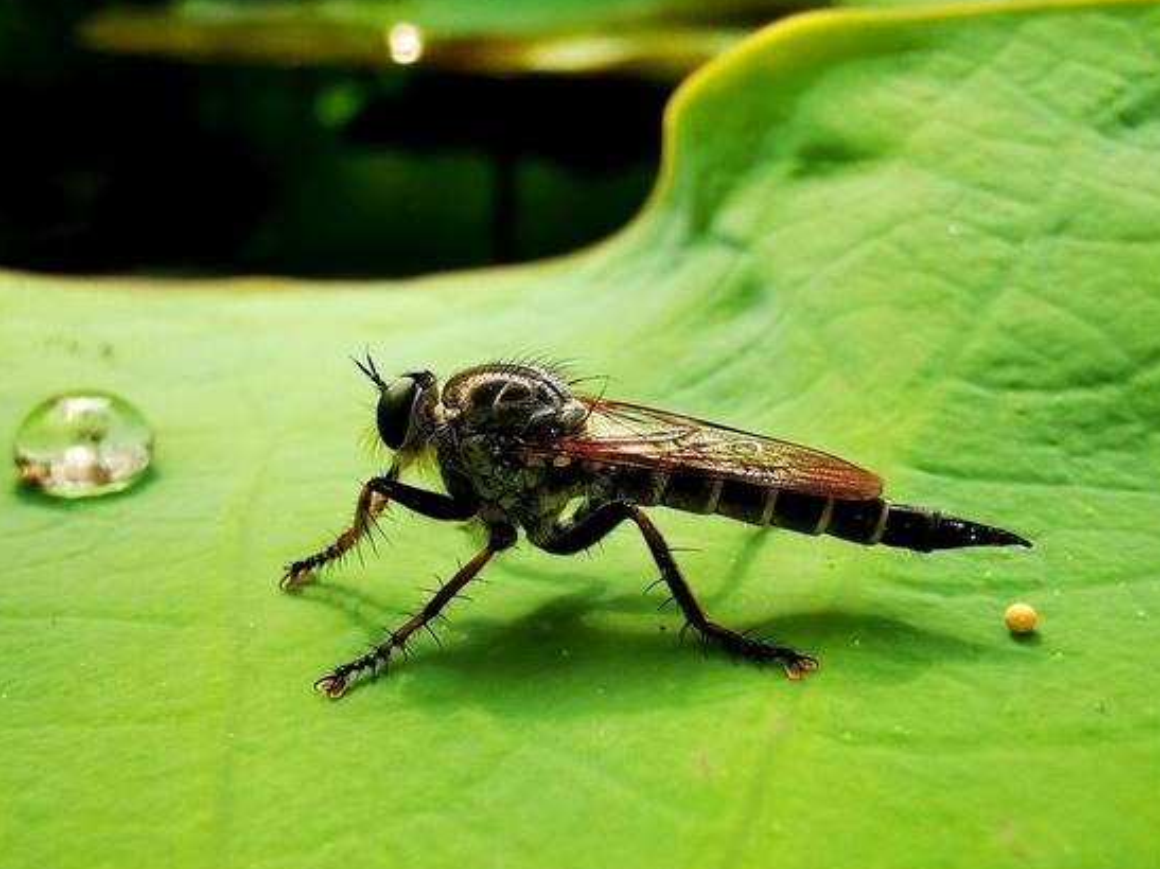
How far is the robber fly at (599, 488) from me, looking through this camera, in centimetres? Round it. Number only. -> 8
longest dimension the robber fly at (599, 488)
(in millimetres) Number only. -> 22
